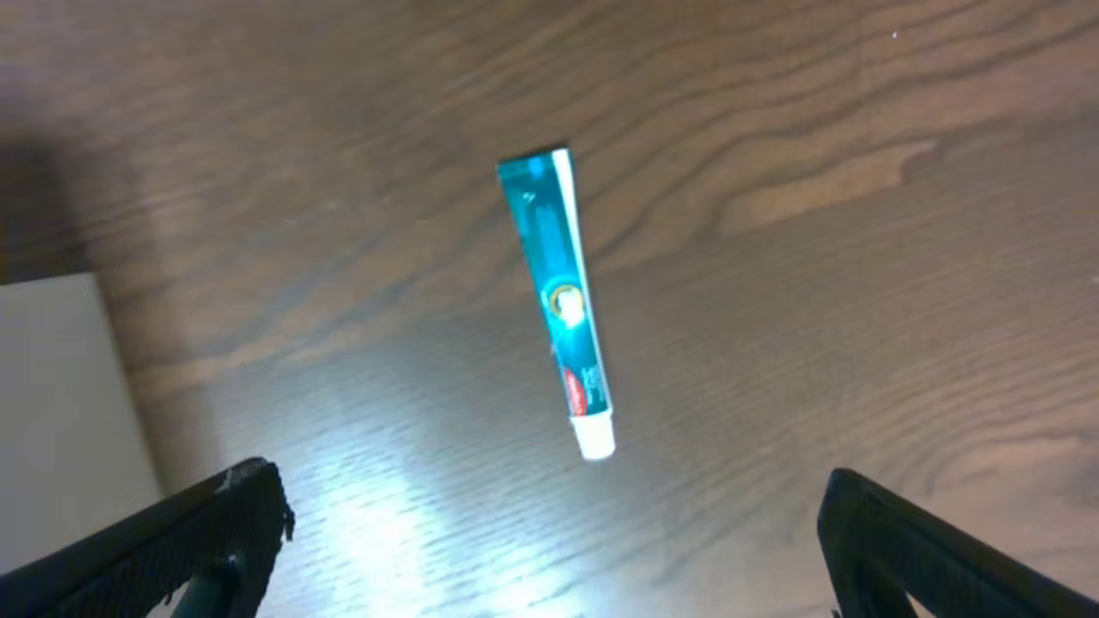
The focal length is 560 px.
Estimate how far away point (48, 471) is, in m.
0.204
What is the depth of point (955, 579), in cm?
6.4
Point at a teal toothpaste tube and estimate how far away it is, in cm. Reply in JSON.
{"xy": [536, 177], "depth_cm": 25.4}
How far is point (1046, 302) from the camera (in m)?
0.305
